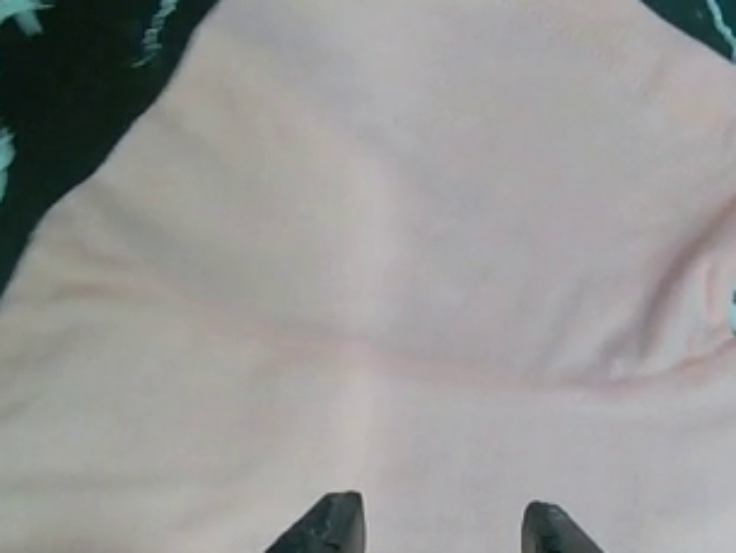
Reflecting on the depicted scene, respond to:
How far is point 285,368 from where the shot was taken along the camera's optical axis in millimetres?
294

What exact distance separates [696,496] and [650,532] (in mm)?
20

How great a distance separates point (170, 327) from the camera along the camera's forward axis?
29.2 centimetres

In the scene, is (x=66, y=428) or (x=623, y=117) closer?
(x=66, y=428)

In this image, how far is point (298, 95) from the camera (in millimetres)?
304

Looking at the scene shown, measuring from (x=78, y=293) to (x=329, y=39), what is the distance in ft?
0.36

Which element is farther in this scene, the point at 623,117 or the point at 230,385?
the point at 623,117

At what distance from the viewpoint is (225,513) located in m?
0.29

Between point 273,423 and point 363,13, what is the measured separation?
0.13 m

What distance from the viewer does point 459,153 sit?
1.006 ft

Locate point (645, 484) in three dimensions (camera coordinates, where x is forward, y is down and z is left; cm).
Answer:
(30.0, 6.9, -9.2)

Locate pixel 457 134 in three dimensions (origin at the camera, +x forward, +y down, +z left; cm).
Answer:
(30.7, -4.5, -2.9)

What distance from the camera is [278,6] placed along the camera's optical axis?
30.7 centimetres

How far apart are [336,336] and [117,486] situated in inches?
3.15

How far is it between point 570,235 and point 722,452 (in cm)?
9.0

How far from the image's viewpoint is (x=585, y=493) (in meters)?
0.30

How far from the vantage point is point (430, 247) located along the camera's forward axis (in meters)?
0.30

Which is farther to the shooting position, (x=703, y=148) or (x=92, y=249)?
(x=703, y=148)

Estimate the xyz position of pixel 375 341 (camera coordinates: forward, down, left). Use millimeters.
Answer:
(298, 21, -3)

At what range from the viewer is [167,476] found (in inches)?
11.28
